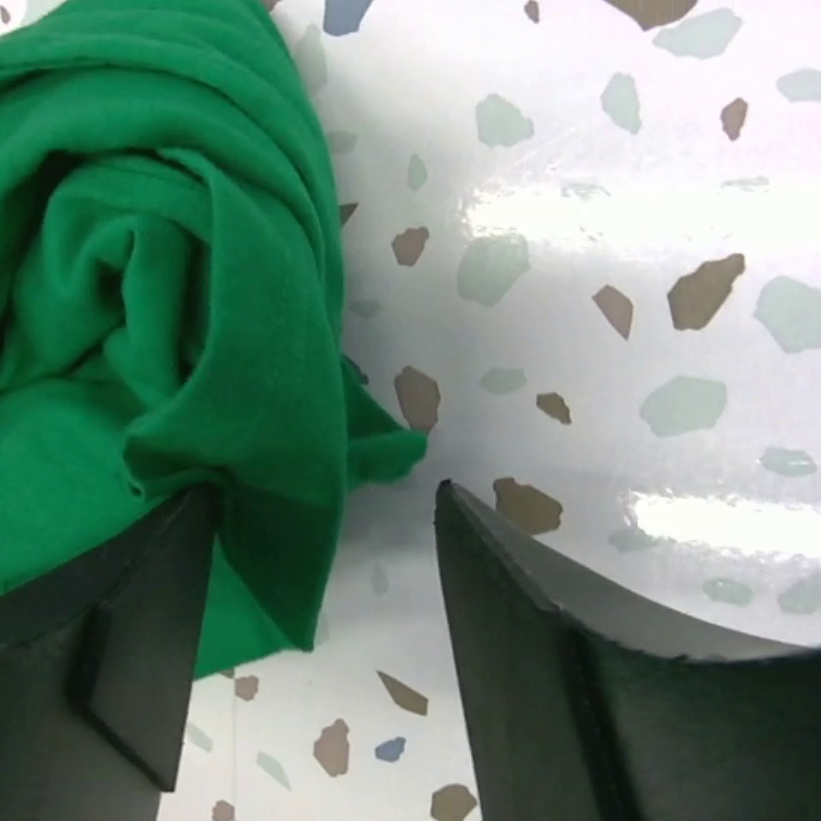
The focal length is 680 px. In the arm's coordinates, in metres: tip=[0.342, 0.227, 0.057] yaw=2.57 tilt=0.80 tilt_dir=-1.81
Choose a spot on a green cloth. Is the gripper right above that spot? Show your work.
Green cloth: pixel (53, 285)
Going straight down, the gripper lands at: (322, 501)
Offset right in the image ≈ -0.054 m
Offset up in the image ≈ 0.047 m
Image right, in the arm's axes = (cos(yaw), sin(yaw)) = (cos(2.57), sin(2.57)) = (-0.841, 0.541)
Image up, in the arm's axes = (-sin(yaw), cos(yaw)) = (-0.541, -0.841)
Move = offset right × image right + offset up × image up = -0.054 × (-0.841, 0.541) + 0.047 × (-0.541, -0.841) = (0.020, -0.069) m
Goal = tip + move = (0.342, 0.227) + (0.020, -0.069) = (0.362, 0.158) m
Length of the move = √(0.020² + (-0.069)²) = 0.072 m
Lined up (within 0.02 m)? 0.072 ≥ 0.02, so no
